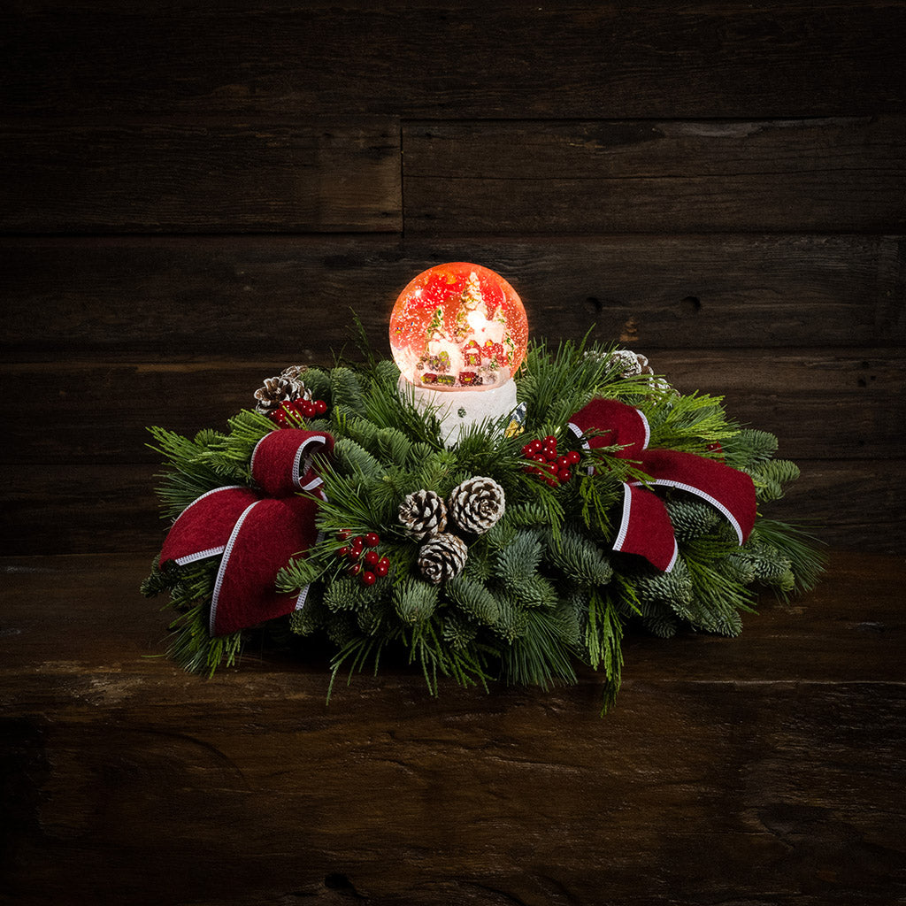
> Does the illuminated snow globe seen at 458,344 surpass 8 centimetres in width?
yes
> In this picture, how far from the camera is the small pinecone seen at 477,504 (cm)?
105.6 centimetres
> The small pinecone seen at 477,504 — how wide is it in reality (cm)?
4.5 centimetres
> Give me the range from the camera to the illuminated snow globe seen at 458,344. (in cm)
124.6 centimetres
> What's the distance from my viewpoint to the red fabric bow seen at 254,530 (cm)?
108.3 centimetres
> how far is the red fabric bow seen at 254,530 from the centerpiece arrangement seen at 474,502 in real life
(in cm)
18.3 centimetres
